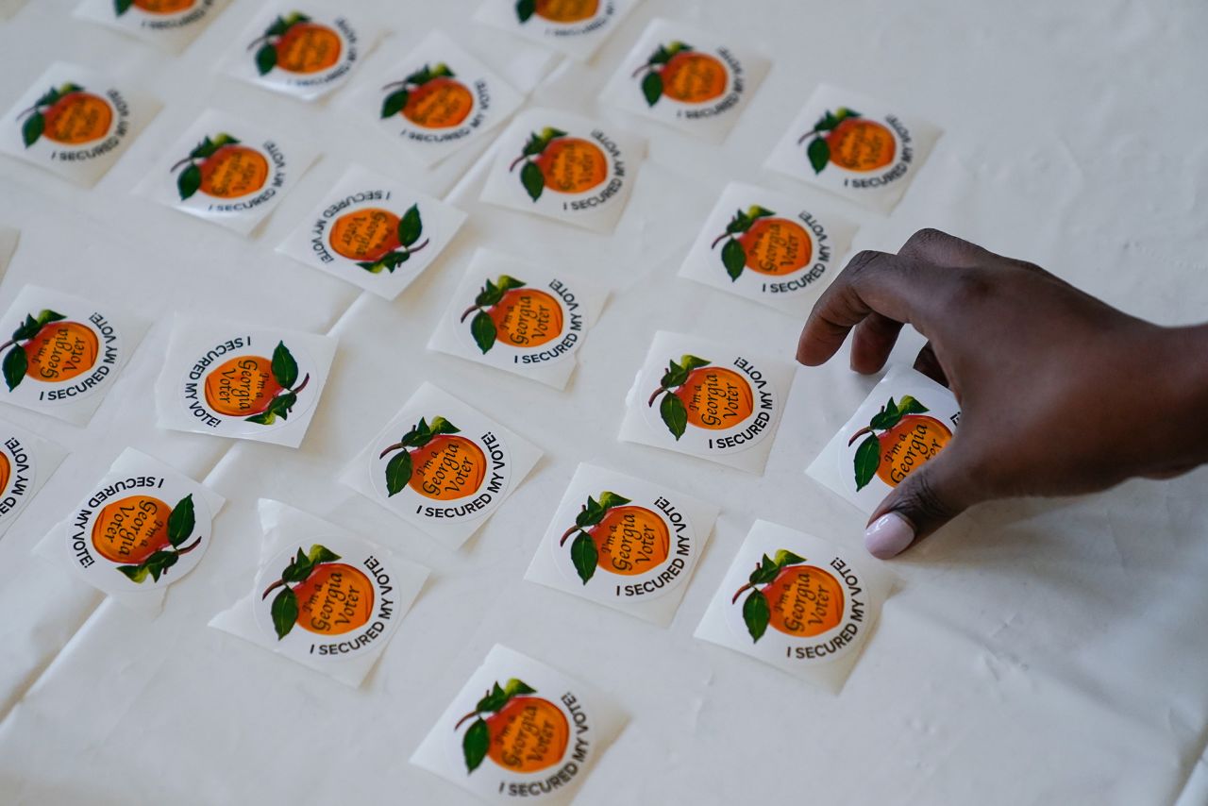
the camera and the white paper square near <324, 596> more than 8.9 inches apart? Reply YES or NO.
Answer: YES
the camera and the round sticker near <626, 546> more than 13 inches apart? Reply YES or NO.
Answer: YES
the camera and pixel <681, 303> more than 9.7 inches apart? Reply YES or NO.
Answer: YES
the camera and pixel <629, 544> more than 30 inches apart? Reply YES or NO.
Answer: NO
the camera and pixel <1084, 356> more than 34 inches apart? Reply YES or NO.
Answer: NO
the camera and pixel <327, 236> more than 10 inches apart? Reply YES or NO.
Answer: YES
